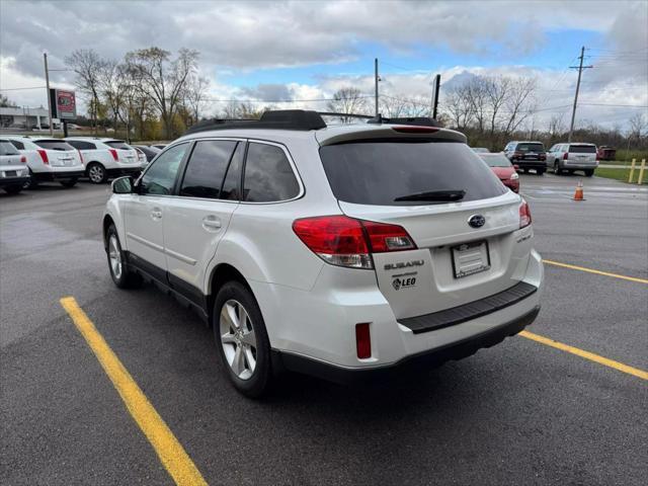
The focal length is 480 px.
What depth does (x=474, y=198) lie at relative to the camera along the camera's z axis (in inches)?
116

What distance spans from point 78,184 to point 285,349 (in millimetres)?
19660

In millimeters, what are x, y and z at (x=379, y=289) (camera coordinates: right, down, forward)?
(281, 235, 2441)

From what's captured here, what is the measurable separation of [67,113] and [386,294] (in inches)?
1700

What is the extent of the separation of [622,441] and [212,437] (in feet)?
7.71

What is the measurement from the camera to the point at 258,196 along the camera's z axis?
2980 millimetres

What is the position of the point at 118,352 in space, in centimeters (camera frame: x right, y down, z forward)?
(-166, 89, 388)

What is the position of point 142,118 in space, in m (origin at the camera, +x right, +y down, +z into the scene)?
(-23.43, -15.99, 61.75)

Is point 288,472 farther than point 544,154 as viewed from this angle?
No

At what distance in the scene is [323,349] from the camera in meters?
2.49

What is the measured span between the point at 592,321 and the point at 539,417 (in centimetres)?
202

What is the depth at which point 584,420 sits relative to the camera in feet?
9.64

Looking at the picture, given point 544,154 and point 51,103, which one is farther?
point 51,103

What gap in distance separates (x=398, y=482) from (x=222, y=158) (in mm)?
2391

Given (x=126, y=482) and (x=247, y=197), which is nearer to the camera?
(x=126, y=482)

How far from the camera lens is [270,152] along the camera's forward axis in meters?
3.02

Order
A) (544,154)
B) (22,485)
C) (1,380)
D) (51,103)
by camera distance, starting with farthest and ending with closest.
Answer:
(51,103) > (544,154) > (1,380) > (22,485)

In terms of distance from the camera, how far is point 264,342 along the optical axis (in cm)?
284

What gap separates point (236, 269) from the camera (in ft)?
10.0

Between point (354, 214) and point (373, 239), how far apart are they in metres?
0.16

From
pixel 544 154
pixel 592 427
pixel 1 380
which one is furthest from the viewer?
pixel 544 154

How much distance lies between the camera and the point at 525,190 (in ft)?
62.3

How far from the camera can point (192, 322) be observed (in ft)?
14.9
